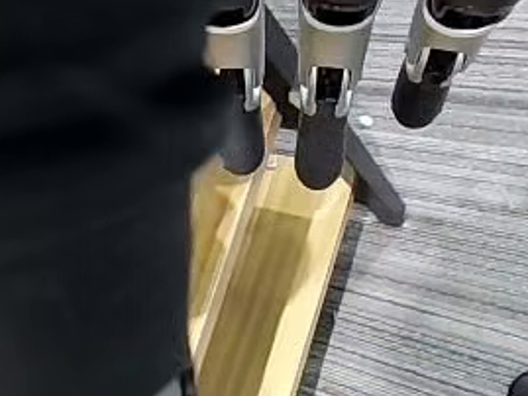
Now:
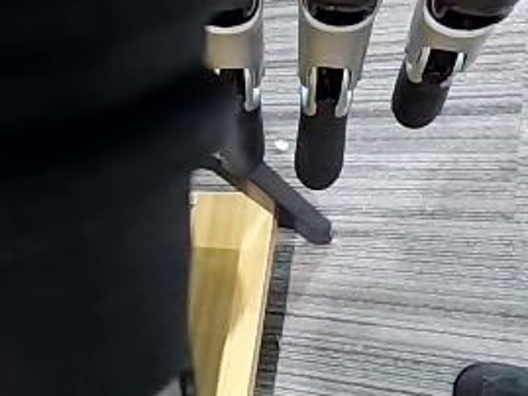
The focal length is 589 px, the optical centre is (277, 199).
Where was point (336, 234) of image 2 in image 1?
[409, 218]
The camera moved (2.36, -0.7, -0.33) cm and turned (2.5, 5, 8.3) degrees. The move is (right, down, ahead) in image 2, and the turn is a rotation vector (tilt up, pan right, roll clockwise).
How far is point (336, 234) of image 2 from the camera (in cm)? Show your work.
In image 1: (409, 218)
Lens distortion: small
With the camera's turn undone = (409, 218) rotated by (-2.5, -5, -8.3) degrees = (359, 228)
Parallax in x = 359 - 336 = 23 px
Pixels from centre = 359 - 277 = 82 px
Depth = (focal length · move right - pixels from centre · move ahead) / parallax = (589 · 2.36 - 82 · (-0.33)) / 23 = (1390.04 - (-27.06)) / 23 = 1417.1 / 23 = 61.6 cm
